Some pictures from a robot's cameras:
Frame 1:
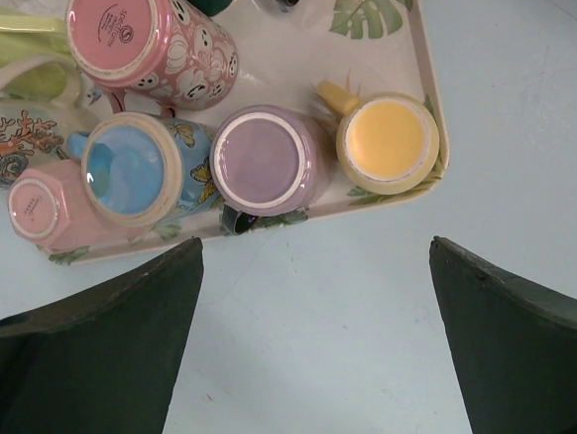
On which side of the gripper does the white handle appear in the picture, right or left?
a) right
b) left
b) left
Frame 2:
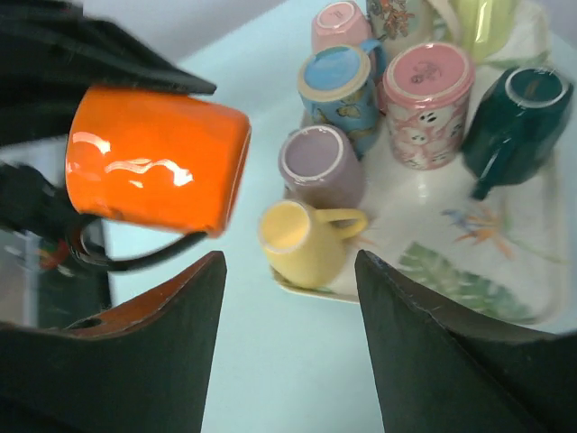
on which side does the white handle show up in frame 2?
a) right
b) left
a) right
